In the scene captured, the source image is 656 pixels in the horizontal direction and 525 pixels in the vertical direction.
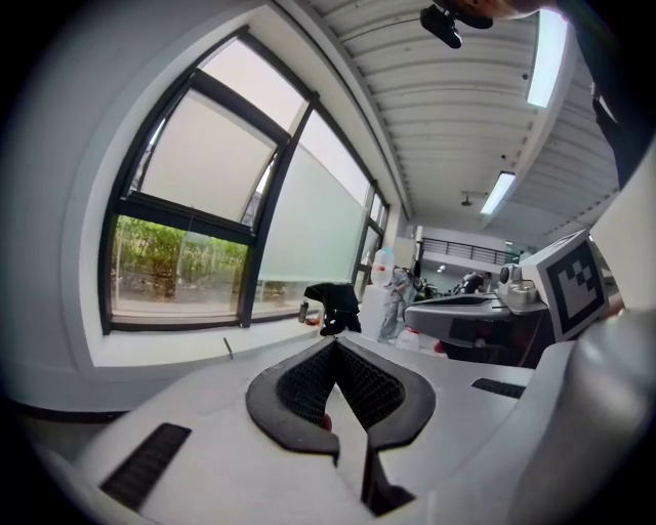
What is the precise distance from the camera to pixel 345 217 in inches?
79.78

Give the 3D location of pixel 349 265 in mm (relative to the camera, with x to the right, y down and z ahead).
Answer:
(258, 44, 2369)

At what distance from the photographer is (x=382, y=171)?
212.0cm

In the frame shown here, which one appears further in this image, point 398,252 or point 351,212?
point 398,252

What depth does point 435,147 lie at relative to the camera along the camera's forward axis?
5.094 feet

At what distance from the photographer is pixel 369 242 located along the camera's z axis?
110.29 inches

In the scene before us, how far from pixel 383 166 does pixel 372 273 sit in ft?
5.11

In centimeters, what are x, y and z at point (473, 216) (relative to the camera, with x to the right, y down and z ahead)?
(329.5, -106.5, 280.6)

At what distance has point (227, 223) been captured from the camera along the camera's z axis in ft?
2.73

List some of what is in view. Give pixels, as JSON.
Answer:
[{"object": "window", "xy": [185, 256]}]

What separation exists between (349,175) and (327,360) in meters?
2.22

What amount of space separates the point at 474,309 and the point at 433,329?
0.04 meters

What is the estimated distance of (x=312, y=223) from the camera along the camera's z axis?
154.1 cm

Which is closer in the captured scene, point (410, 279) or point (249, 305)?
point (249, 305)

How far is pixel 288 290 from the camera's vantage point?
4.890 feet

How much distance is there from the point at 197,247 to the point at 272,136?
964 millimetres

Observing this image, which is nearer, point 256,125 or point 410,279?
point 256,125

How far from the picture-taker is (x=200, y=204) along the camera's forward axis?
773mm
